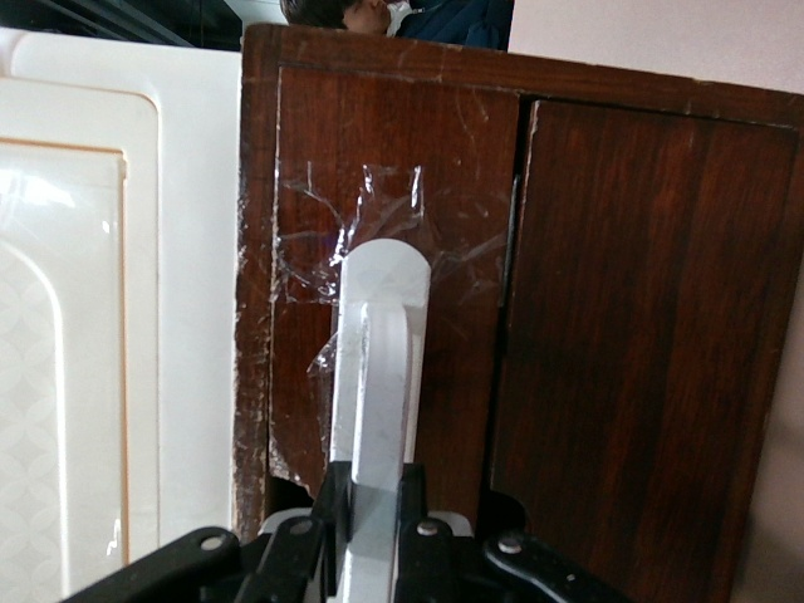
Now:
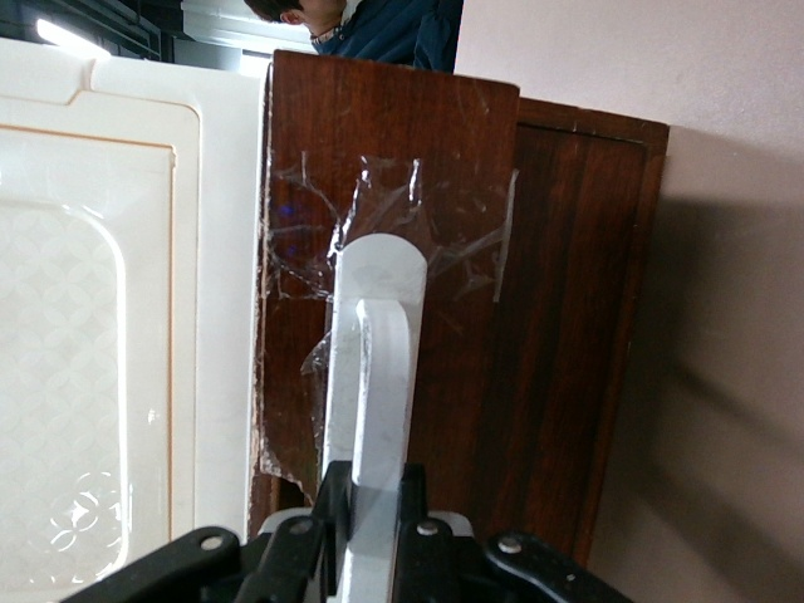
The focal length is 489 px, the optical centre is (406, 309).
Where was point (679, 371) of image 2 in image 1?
out of view
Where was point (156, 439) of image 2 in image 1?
[109, 540]
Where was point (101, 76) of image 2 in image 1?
[25, 57]
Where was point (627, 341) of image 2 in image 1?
[763, 412]
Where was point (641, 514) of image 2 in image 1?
out of view
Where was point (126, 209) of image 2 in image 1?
[63, 236]
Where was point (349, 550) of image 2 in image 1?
moved
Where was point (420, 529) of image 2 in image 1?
on the gripper
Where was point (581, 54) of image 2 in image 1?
[673, 26]
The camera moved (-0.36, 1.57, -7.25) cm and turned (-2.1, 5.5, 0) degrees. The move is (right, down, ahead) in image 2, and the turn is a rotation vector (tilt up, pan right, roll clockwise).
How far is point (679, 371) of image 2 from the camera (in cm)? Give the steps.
In image 1: out of view, so can't triangulate
Estimated depth: about 24.6 cm
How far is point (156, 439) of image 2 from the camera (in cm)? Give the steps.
In image 1: (109, 540)
Lens distortion: small
Without the rotation = (109, 540) rotated by (2.1, -5.5, 0) degrees = (46, 533)
Shift in x = 46 - 156 = -110 px
Pixels from centre = 46 - 406 = -360 px
Depth = (focal length * move right - pixels from centre * move ahead) / shift = (489 * (-0.36) - (-360) * (-7.25)) / (-110) = (-176.04 - 2610) / (-110) = -2786.04 / (-110) = 25.3 cm
